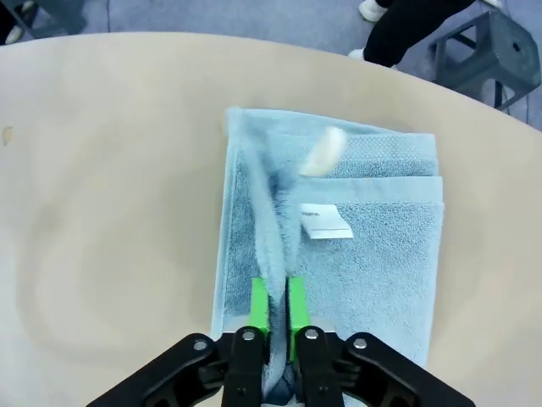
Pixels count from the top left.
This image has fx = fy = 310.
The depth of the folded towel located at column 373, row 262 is 19.7 centimeters.
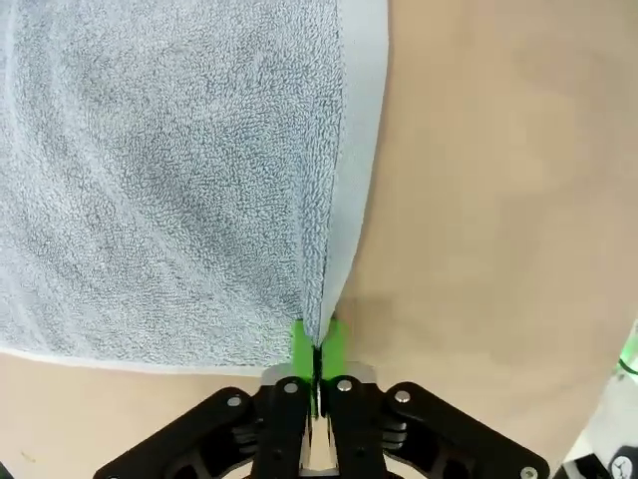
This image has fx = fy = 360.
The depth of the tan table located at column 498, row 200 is 13.3 centimeters.
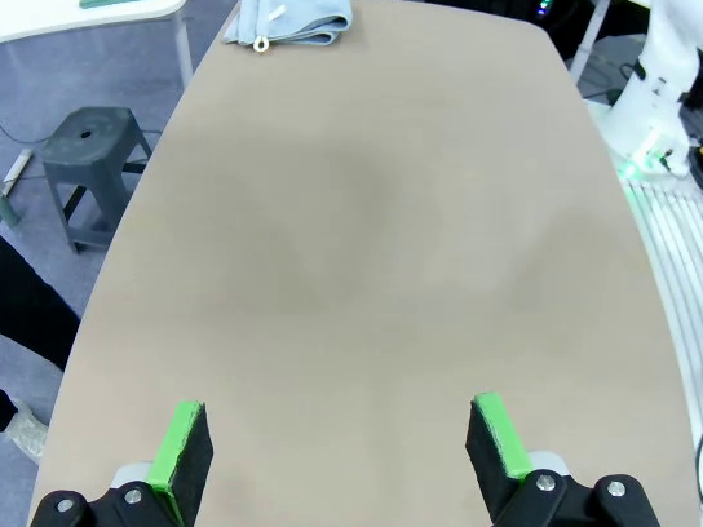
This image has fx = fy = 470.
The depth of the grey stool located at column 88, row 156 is 116.0 centimeters.
